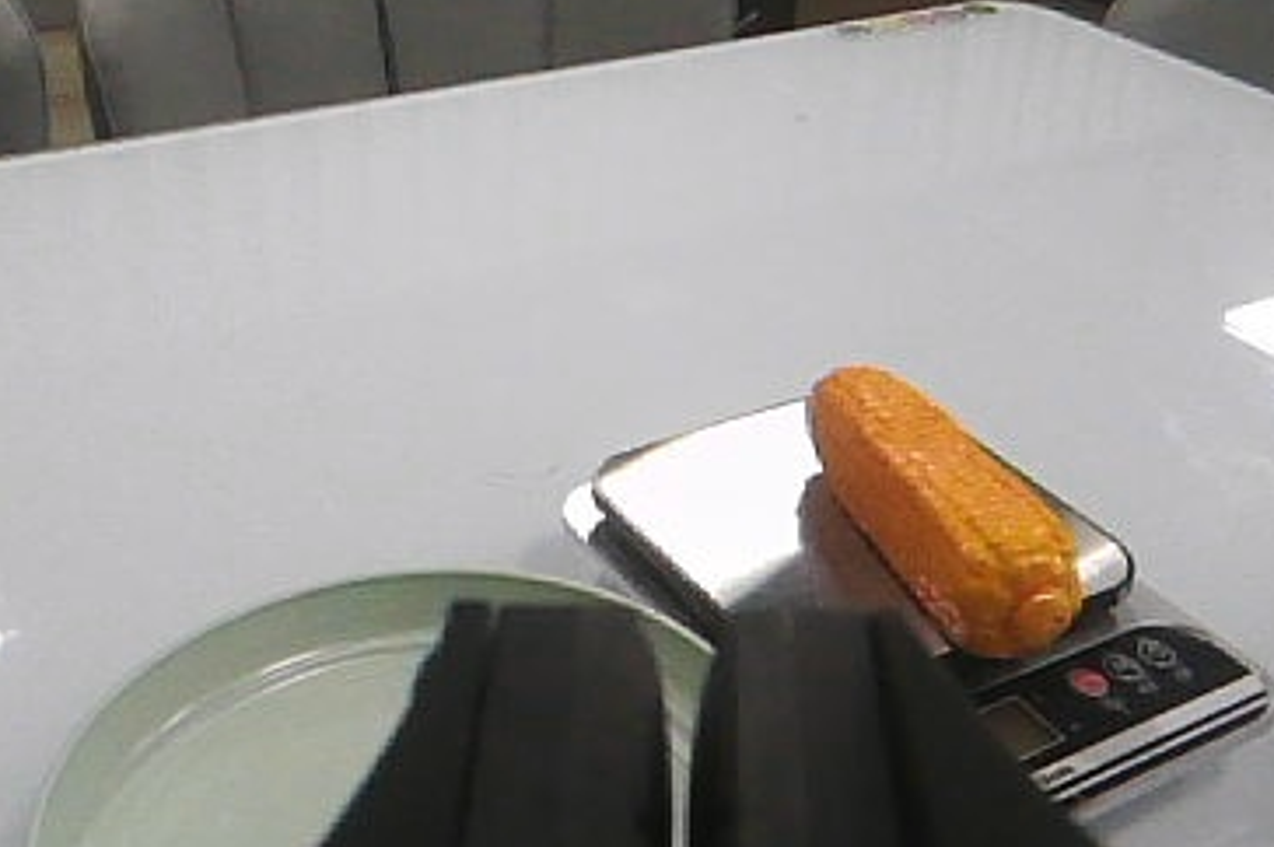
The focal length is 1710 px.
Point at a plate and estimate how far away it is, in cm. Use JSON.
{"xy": [187, 799], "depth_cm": 46.8}
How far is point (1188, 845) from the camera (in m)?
0.490
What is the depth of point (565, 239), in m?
0.837
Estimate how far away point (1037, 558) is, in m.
0.481
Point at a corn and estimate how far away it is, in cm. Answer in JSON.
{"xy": [974, 544], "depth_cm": 48.6}
